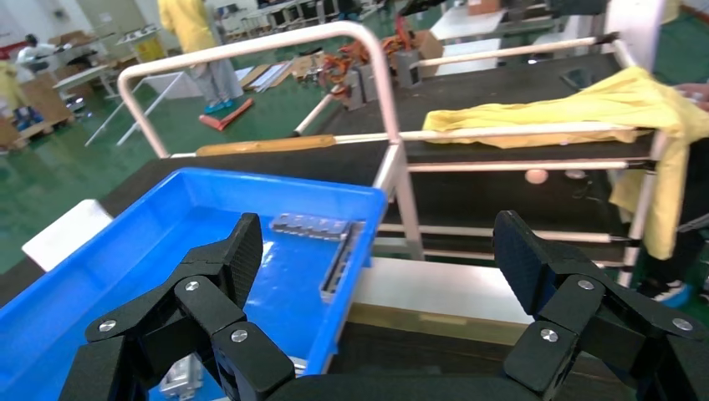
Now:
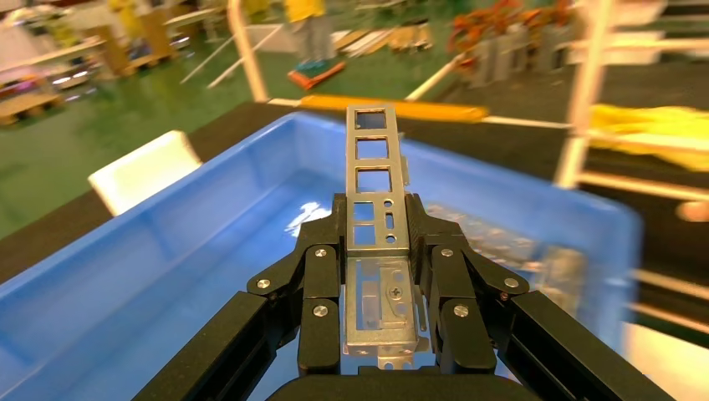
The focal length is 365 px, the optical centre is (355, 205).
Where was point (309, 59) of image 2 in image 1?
[217, 101]
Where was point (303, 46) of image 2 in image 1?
[208, 89]
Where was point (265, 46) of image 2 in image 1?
[170, 94]
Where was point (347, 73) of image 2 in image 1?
[258, 106]
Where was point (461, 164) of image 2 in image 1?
[292, 183]
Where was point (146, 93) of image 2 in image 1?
[46, 163]
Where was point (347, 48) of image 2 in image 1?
[252, 85]
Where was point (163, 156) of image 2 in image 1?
[84, 219]
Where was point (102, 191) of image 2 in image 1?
[33, 257]
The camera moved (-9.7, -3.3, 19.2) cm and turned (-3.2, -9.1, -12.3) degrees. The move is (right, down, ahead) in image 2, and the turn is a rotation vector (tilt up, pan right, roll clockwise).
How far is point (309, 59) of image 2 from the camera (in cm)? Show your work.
Same point in image 1: (217, 101)
Lens distortion: small
Corrected for the turn = (217, 101) rotated by (3.2, 9.1, 12.3) degrees = (304, 63)
Disparity in x = 304 − 309 = -5 px, too small to triangulate
Depth by eye ≈ 472.7 cm
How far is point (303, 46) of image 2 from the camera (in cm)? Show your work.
Same point in image 1: (208, 89)
Lens distortion: small
Corrected for the turn = (208, 89) rotated by (3.2, 9.1, 12.3) degrees = (298, 50)
Disparity in x = 298 − 303 = -5 px, too small to triangulate
Depth by eye ≈ 464.2 cm
